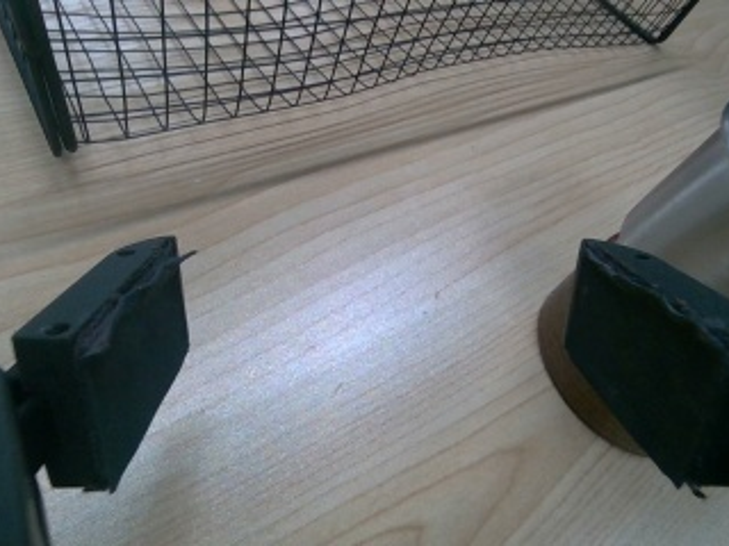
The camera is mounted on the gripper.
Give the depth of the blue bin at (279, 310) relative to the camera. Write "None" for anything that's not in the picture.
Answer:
None
what is distance of point (456, 353) to the camera
Answer:
15.9 centimetres
Now determine: point (351, 167) or point (295, 30), which is farther from the camera?
Answer:
Point (295, 30)
